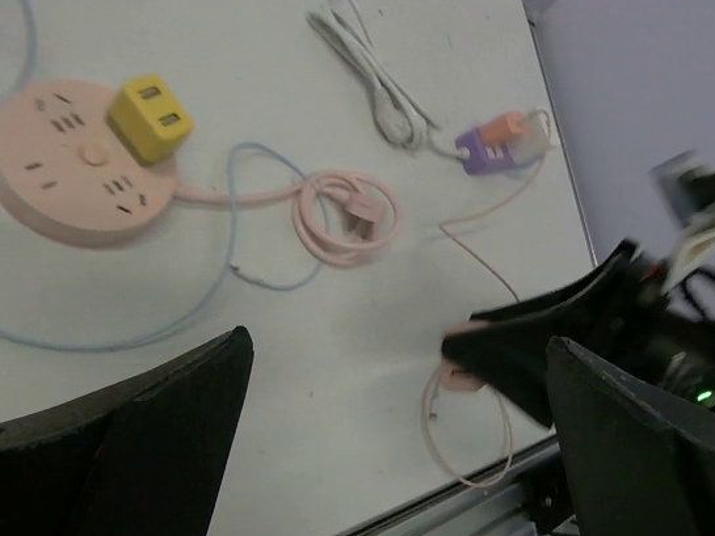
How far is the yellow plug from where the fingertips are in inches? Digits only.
9.6
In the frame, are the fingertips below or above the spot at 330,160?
below
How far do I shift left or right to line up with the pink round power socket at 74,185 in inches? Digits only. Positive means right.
-8.0
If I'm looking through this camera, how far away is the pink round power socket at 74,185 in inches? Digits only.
12.0
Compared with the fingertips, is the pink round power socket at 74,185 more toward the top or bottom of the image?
top
